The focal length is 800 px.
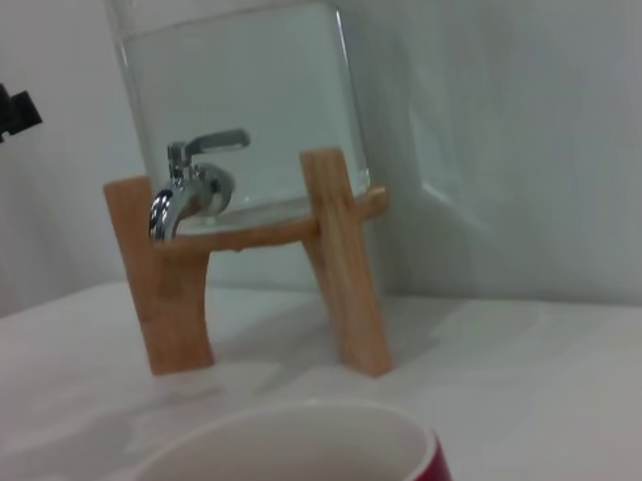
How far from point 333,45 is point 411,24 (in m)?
0.098

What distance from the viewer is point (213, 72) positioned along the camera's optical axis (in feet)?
1.603

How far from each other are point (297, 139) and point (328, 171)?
40mm

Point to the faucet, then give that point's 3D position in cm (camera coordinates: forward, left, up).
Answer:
(190, 176), at (48.9, 7.9, 3.9)

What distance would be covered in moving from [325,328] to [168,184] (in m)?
0.198

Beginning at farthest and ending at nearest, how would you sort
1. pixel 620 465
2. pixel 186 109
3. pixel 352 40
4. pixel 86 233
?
pixel 86 233 > pixel 352 40 > pixel 186 109 > pixel 620 465

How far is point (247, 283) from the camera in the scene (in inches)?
32.41

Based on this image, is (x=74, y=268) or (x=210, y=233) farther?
(x=74, y=268)

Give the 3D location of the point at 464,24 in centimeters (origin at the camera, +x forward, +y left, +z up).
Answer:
(55.3, -10.0, 15.2)

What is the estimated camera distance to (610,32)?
0.484m

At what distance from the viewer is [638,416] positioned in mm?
381

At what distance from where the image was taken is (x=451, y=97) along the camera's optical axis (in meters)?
0.581

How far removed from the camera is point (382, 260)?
0.680 metres

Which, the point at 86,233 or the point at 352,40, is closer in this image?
the point at 352,40

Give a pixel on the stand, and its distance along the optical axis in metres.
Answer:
(342, 278), 0.494 metres

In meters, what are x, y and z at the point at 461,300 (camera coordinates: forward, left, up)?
(0.626, -0.111, -0.047)

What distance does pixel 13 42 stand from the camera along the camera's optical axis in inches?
38.72

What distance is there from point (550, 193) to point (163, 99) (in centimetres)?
26.7

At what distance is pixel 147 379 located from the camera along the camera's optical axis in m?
0.593
